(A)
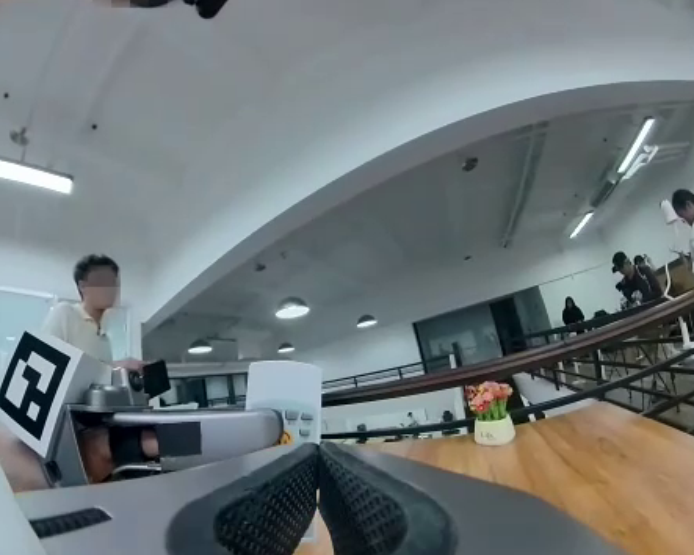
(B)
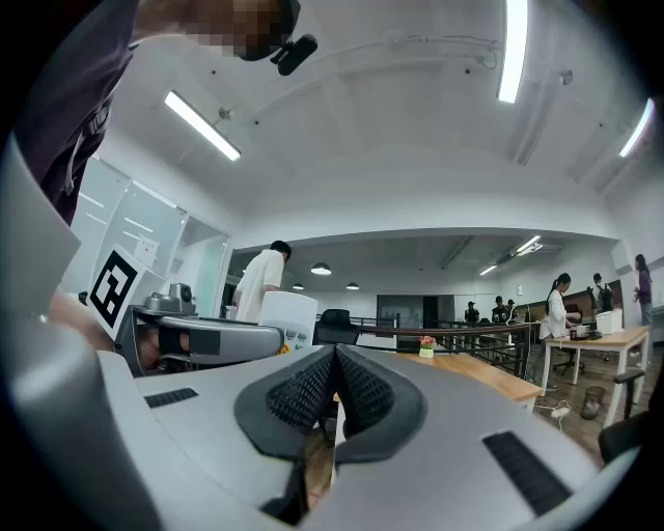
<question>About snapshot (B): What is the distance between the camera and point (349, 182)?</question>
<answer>2.65 m.</answer>
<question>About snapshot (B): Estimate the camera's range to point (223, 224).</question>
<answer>3.03 m.</answer>
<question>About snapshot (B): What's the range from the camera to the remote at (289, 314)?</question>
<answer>0.15 m.</answer>
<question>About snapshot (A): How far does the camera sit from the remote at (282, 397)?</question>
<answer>0.16 m.</answer>
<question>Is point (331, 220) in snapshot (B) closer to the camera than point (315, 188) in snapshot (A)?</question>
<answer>Nope.</answer>
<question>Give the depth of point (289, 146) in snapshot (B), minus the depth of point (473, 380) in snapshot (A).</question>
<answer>1.55 m.</answer>
